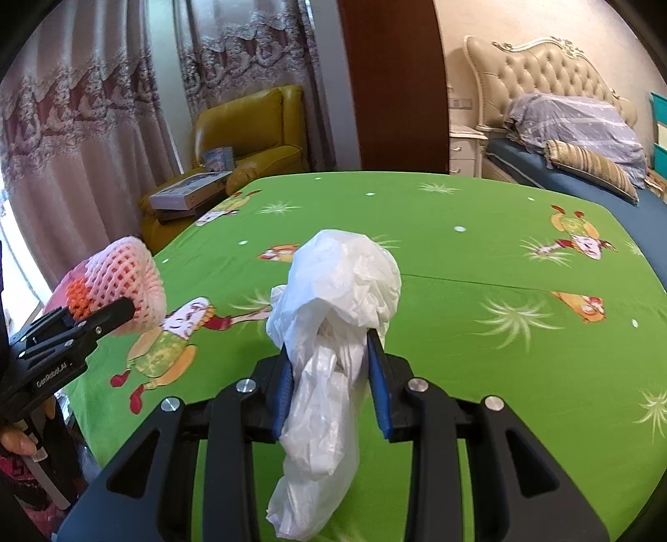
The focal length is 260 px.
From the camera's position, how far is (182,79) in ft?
4.201

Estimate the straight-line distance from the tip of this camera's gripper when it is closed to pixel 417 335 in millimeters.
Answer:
79

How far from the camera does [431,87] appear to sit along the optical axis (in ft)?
1.735

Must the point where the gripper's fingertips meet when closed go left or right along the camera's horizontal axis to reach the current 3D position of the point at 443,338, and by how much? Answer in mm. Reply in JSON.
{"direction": "right", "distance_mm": 79}

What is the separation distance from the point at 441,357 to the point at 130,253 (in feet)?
0.815

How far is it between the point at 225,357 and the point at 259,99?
1617mm

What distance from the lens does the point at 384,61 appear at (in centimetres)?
50.8

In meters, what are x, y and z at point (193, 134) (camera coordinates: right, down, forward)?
(-1.033, -1.039, 1.495)

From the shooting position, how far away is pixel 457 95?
1.337 metres

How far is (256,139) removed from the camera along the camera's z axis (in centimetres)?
137.0

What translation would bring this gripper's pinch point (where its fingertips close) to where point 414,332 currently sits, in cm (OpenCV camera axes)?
(5.9, 0.6, 5.2)

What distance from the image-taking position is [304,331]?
0.326ft

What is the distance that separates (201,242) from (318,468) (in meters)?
0.374

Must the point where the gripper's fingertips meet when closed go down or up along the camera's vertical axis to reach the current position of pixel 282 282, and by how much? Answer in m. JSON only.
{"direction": "up", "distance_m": 0.029}

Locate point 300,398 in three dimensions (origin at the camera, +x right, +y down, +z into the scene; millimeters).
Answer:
(-12, 44, 84)

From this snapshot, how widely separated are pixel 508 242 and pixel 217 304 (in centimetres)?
32.4

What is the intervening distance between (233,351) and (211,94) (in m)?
2.130

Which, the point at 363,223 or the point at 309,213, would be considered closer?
the point at 363,223

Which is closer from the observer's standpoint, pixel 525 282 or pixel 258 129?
pixel 525 282

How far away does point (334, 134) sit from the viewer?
1.444m

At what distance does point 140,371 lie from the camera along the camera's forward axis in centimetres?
18.4

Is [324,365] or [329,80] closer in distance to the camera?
[324,365]

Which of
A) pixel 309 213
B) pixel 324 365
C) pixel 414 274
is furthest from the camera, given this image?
pixel 309 213

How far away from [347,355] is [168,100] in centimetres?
205.5

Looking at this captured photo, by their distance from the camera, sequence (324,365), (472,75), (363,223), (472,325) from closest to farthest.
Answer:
(324,365) → (472,325) → (363,223) → (472,75)

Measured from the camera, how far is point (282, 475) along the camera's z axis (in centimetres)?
11.5

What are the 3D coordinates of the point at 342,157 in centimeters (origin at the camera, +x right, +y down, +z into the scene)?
(5.8, -75.3, 154.5)
